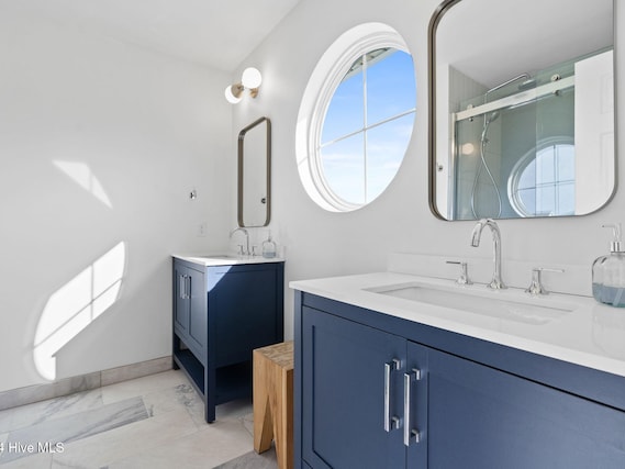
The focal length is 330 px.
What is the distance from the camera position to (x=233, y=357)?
2.03m

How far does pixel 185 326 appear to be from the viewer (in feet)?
7.92

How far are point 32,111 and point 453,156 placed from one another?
2.66m

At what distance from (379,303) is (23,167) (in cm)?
253

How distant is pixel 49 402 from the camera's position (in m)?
2.20

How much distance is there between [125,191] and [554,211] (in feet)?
8.82

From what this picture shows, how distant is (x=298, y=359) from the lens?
1.27m

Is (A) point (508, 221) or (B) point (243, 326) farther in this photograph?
(B) point (243, 326)

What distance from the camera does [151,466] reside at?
5.11ft

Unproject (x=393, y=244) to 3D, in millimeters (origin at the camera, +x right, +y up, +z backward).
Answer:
(379, -46, -1528)

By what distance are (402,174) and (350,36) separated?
0.94m

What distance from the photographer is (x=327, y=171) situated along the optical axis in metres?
2.22

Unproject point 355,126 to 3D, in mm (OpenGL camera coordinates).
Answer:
(270, 678, -2066)

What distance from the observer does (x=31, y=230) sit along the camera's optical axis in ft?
7.24

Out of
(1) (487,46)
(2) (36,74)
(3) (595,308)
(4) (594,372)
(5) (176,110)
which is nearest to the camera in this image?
(4) (594,372)

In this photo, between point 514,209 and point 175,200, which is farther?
point 175,200

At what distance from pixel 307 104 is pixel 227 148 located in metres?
1.15

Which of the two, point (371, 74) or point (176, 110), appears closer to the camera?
point (371, 74)

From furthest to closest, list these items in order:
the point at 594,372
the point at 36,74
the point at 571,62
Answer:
the point at 36,74, the point at 571,62, the point at 594,372

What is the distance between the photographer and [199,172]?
287 centimetres

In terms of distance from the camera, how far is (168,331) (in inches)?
107

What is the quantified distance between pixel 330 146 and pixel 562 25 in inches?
52.9

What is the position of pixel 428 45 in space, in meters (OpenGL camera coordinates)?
(0.49, 0.79, -1.37)
